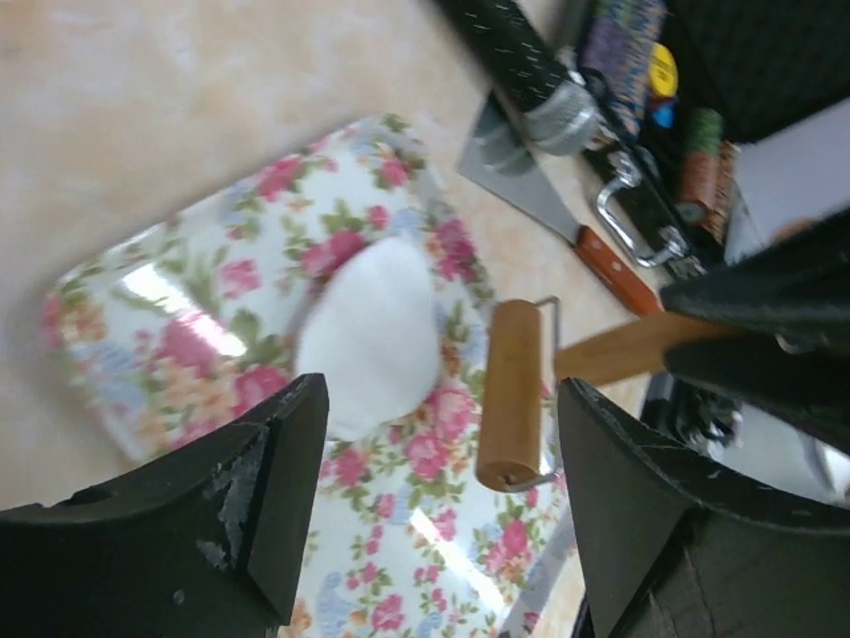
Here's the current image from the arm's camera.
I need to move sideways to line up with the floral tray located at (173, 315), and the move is 107mm to the left.
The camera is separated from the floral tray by 230mm.
